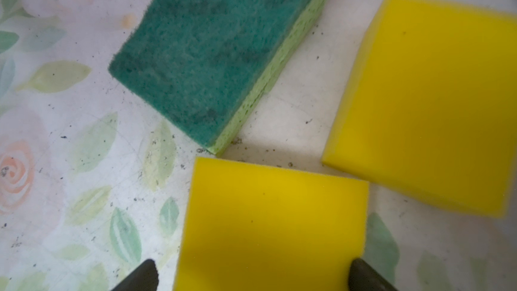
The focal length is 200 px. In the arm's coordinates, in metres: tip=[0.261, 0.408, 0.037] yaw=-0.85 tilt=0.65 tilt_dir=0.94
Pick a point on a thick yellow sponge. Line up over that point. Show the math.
Thick yellow sponge: at (274, 235)
Going straight down, the gripper lands at: (251, 268)
Error right in the picture ≈ 0.011 m
Error up in the picture ≈ 0.014 m
Picture right, in the arm's axes = (cos(yaw), sin(yaw)) = (cos(-0.85), sin(-0.85)) = (0.660, -0.751)
Picture up, in the arm's axes = (-sin(yaw), cos(yaw)) = (0.751, 0.660)
Move = error right × picture right + error up × picture up = 0.011 × (0.660, -0.751) + 0.014 × (0.751, 0.660) = (0.018, 0.001) m
Target = tip + move = (0.261, 0.408) + (0.018, 0.001) = (0.279, 0.409) m
Length of the move = √(0.018² + 0.001²) = 0.018 m
Lined up before the move (within 0.02 m)? 0.018 < 0.02, so yes
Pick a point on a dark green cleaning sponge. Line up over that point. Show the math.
Dark green cleaning sponge: at (229, 19)
Going straight down, the gripper lands at: (251, 268)
Error right in the picture ≈ -0.007 m
Error up in the picture ≈ 0.110 m
Picture right, in the arm's axes = (cos(yaw), sin(yaw)) = (cos(-0.85), sin(-0.85)) = (0.660, -0.751)
Picture up, in the arm's axes = (-sin(yaw), cos(yaw)) = (0.751, 0.660)
Move = error right × picture right + error up × picture up = -0.007 × (0.660, -0.751) + 0.110 × (0.751, 0.660) = (0.078, 0.078) m
Target = tip + move = (0.261, 0.408) + (0.078, 0.078) = (0.339, 0.486) m
Length of the move = √(0.078² + 0.078²) = 0.110 m
Lined up before the move (within 0.02 m)? 0.110 ≥ 0.02, so no
